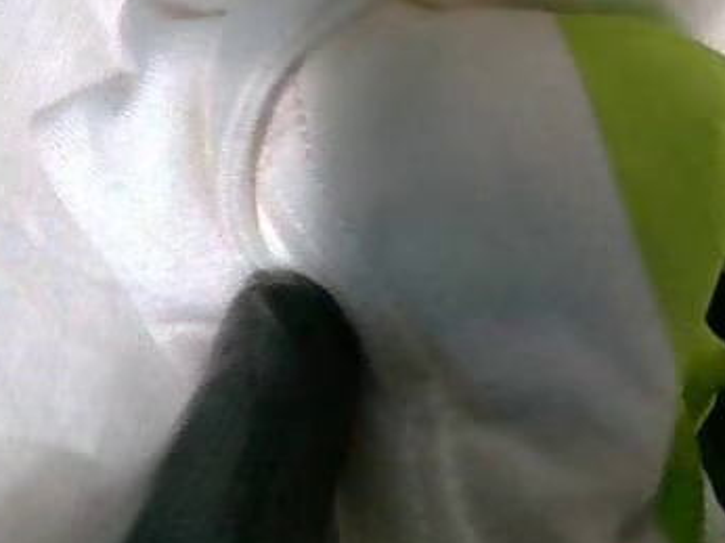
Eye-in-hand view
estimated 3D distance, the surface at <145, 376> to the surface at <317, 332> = 1.3 inches
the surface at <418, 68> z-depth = 3.3 inches
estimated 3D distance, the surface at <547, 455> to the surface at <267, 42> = 2.0 inches
